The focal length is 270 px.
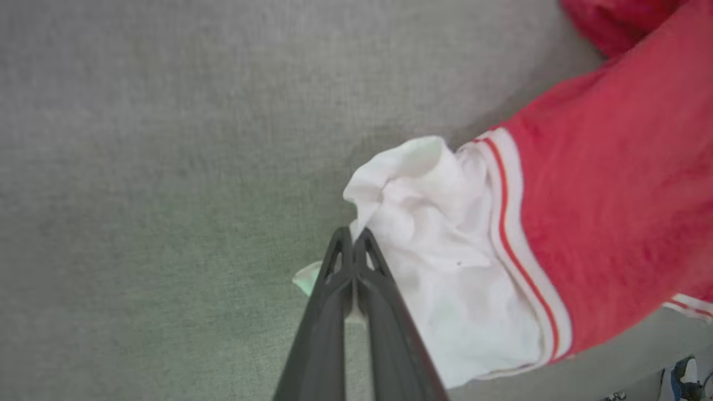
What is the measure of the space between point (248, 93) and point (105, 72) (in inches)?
2.39

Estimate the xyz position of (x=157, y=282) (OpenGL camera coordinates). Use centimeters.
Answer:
(-8.7, -4.0, -11.6)

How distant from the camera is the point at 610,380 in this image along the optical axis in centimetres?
20.3

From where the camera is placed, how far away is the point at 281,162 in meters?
0.125

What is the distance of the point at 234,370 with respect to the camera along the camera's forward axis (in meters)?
0.128

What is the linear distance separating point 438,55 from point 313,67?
0.213 ft

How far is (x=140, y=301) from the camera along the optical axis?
0.377 ft

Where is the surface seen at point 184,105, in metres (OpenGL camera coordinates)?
(-0.075, 0.037, -0.117)

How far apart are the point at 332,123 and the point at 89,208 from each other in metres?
0.110

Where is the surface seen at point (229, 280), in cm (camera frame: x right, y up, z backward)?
(-5.8, -4.0, -12.3)

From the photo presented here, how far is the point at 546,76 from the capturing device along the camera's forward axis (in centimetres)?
15.5

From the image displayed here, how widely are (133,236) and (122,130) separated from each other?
0.148 ft

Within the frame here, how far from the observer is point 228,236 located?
0.121 metres

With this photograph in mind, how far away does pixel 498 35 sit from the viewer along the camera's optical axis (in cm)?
14.9

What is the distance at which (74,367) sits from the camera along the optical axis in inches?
4.38

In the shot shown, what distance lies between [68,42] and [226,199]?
96 mm

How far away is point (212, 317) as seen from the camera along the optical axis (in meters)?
0.122

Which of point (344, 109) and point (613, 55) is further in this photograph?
point (613, 55)

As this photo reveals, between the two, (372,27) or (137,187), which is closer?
(137,187)

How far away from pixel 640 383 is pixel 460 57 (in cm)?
30.9
